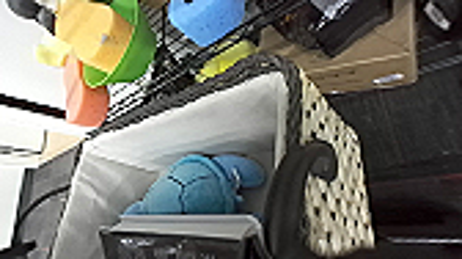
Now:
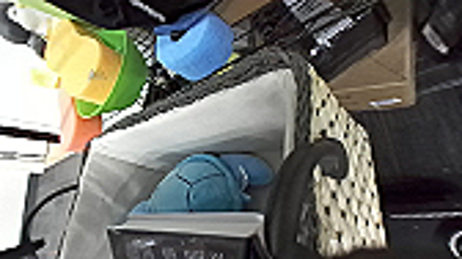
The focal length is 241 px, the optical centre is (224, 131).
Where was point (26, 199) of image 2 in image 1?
[20, 195]
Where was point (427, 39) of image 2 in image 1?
[429, 17]
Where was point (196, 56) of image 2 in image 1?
[210, 15]
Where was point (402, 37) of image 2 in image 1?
[406, 11]
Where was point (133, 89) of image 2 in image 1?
[142, 59]
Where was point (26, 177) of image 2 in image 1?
[20, 173]
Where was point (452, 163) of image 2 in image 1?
[451, 145]
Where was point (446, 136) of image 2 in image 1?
[446, 119]
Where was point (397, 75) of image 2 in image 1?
[401, 48]
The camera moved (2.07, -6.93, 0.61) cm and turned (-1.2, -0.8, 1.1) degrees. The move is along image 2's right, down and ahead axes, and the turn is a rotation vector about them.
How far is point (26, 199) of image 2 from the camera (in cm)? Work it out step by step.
In image 1: (20, 195)
Lens distortion: small
With the camera's turn undone = (20, 195) rotated by (1.2, 0.8, -1.1) degrees = (28, 193)
Disparity in y = 193 − 199 = -6 px, too small to triangulate
Estimated depth ≈ 258.3 cm
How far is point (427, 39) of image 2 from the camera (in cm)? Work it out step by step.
In image 1: (429, 17)
Lens distortion: small
With the camera's turn undone = (429, 17) rotated by (1.2, 0.8, -1.1) degrees = (435, 5)
Disparity in y = 5 − 39 = -34 px
Pixels from centre = 5 − 131 = -126 px
Depth = (focal length × move down − pixels from centre × move ahead) ÷ disparity = (241 × (-6.93) − (-126) × 0.61) ÷ (-34) = (-1670.13 − (-76.86)) ÷ (-34) = -1593.27 ÷ (-34) = 46.9 cm
